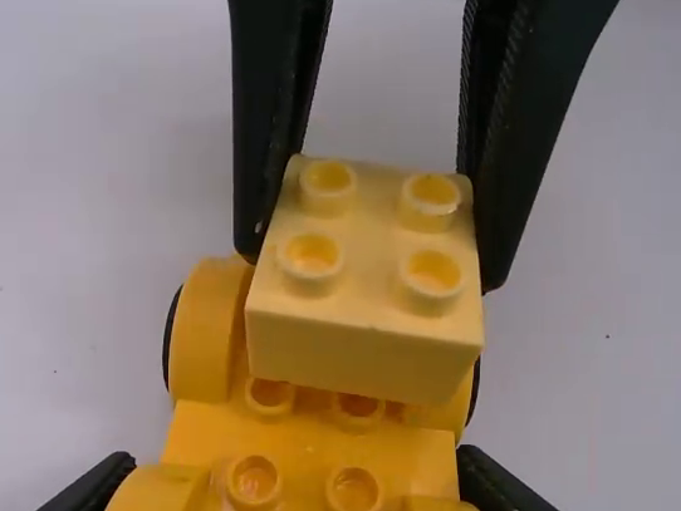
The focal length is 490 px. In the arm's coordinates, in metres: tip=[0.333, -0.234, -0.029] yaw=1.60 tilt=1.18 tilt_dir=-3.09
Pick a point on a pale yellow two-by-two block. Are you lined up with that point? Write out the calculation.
Pale yellow two-by-two block: pixel (367, 237)
Where the gripper would land, going straight down: (292, 476)
Offset right in the image ≈ 0.015 m
Offset up in the image ≈ 0.020 m
Image right, in the arm's axes = (cos(yaw), sin(yaw)) = (cos(1.60), sin(1.60)) = (-0.029, 1.000)
Image up, in the arm's axes = (-sin(yaw), cos(yaw)) = (-1.000, -0.029)
Move = offset right · image right + offset up · image up = 0.015 · (-0.029, 1.000) + 0.020 · (-1.000, -0.029) = (-0.020, 0.014) m
New position = tip + move = (0.333, -0.234) + (-0.020, 0.014) = (0.313, -0.220) m
Distance to move = √((-0.020)² + 0.014²) = 0.024 m
Lined up (within 0.02 m)? 0.024 ≥ 0.02, so no
